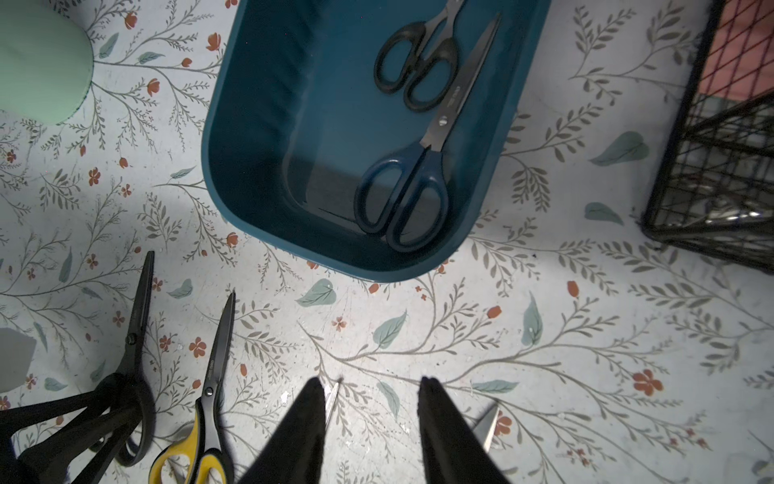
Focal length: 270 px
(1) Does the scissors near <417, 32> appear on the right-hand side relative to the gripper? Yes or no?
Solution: Yes
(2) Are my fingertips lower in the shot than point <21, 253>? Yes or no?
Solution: Yes
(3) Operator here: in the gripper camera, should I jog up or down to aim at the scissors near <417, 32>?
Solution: up
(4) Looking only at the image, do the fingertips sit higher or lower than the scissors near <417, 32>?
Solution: Lower
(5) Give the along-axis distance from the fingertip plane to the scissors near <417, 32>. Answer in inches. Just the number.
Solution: 6.9
